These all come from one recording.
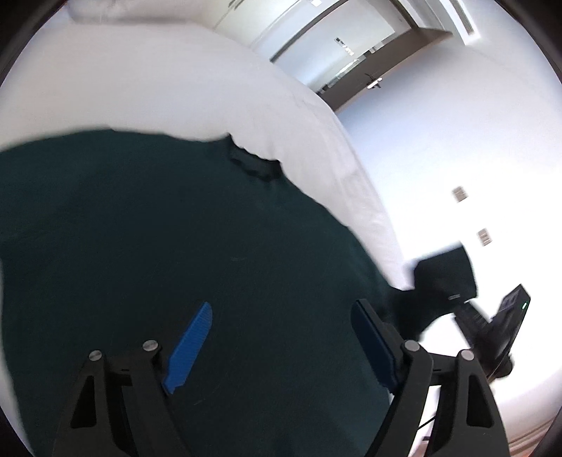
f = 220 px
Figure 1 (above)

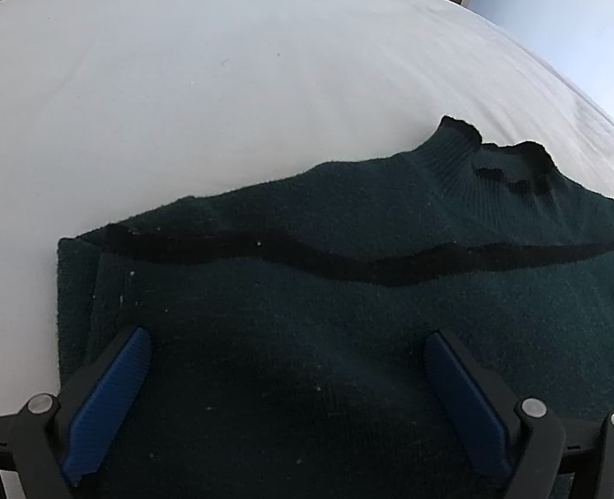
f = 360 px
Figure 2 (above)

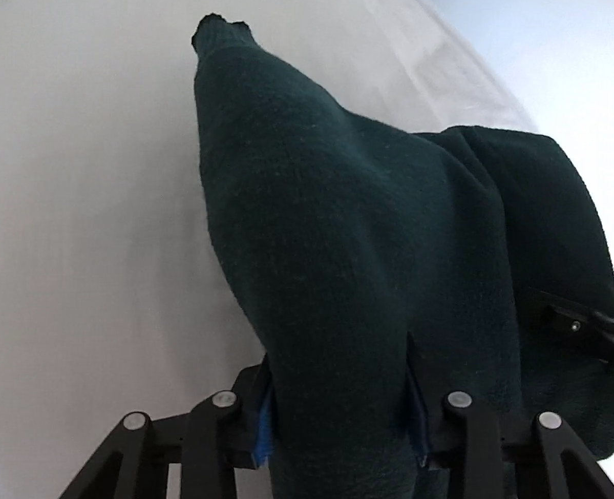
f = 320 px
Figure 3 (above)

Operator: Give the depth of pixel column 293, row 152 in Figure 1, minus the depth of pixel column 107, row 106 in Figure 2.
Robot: 241 mm
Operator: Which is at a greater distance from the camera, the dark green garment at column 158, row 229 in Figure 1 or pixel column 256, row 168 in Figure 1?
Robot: pixel column 256, row 168 in Figure 1
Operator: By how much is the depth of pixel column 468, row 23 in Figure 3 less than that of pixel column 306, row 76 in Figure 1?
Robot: 1208 mm
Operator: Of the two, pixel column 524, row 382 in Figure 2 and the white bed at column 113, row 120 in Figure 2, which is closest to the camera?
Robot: pixel column 524, row 382 in Figure 2
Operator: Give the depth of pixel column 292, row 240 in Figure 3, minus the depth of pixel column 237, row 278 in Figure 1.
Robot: -113 mm
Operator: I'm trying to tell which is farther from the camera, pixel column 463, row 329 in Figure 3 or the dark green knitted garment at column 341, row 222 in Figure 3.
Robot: pixel column 463, row 329 in Figure 3
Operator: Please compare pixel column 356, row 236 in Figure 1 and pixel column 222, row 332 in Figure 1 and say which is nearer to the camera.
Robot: pixel column 222, row 332 in Figure 1
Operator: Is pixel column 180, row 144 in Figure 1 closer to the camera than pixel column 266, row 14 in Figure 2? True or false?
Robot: true
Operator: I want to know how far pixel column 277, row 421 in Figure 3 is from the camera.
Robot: approximately 90 mm
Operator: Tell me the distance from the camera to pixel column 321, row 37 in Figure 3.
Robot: approximately 329 mm
